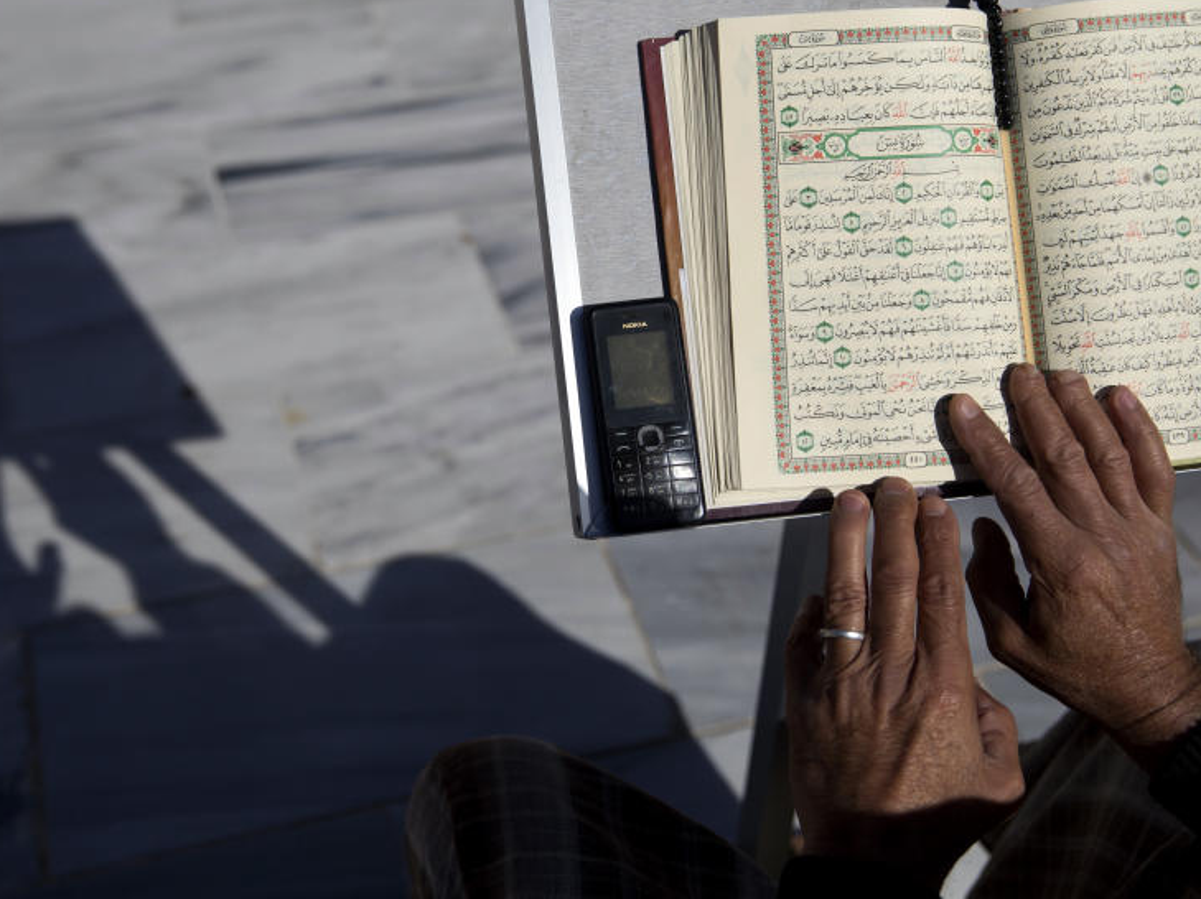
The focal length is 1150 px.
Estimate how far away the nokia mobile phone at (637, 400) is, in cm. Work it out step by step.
Edges: (628, 302), (659, 529)
True size parallel to the image plane ~ 15.5 cm
Apparent size = sqrt((659 - 628)**2 + (529 - 302)**2) = 229 px
Distance = focal length * true size / apparent size = 1150 * 15.5 / 229 = 77.8 cm
